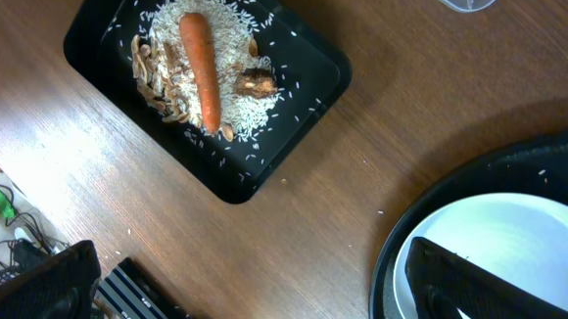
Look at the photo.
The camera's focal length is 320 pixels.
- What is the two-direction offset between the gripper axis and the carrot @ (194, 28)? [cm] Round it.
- 6 centimetres left, then 4 centimetres up
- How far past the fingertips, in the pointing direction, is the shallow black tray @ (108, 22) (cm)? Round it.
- 32 centimetres
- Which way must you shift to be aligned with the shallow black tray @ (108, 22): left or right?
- Left
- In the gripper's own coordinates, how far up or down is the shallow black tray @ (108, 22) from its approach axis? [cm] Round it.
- 4 centimetres up
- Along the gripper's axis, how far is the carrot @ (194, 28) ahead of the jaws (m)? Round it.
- 0.27 metres
